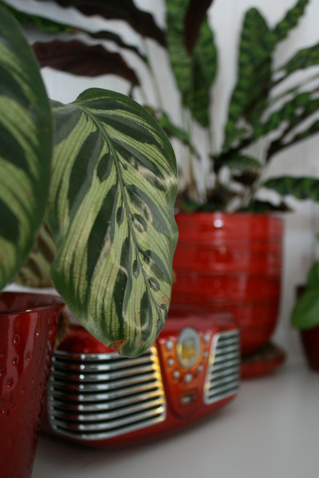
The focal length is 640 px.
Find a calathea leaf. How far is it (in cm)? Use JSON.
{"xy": [117, 218], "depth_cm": 42.6}
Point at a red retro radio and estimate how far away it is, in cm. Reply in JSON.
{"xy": [141, 381], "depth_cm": 57.8}
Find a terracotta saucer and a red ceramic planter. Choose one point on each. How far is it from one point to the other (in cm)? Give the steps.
Terracotta saucer: at (262, 361), depth: about 85.3 cm
Red ceramic planter: at (231, 269), depth: about 79.8 cm
Gap across the image: about 13.5 cm
Depth gap = 85.3 - 79.8 = 5.5 cm
Straight-line distance = sqrt(gap across the image^2 + depth gap^2) = sqrt(13.5^2 + 5.5^2) = 14.6 cm
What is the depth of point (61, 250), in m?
0.409
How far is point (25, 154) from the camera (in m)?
0.381
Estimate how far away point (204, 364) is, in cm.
64.0
